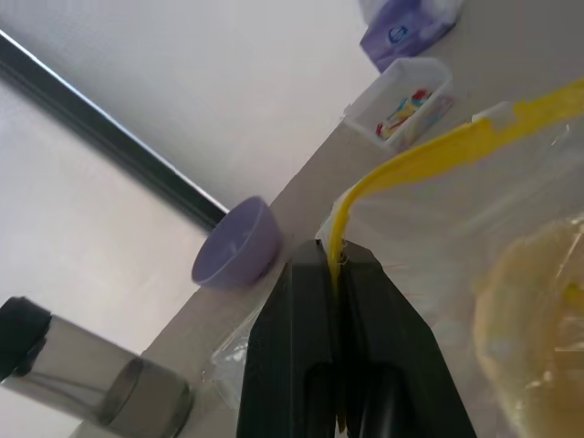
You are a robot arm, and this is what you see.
- How far off is the purple bowl seen at (239, 255) from whoever took this picture?
- 42.9 cm
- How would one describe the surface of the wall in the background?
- The wall appears plain and pale, with no visible pattern.
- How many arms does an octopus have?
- An octopus has eight arms.
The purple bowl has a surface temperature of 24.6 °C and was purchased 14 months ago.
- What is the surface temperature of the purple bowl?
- 24.6 °C
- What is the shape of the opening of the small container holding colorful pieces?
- The opening of the container is roughly rectangular.
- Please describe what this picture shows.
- The picture shows a tilted close-up view of a dark gripper at a clear plastic bag with a yellow edge, with a purple bowl, a clear container of colorful pieces and a transparent cylindrical vessel on a surface nearby.
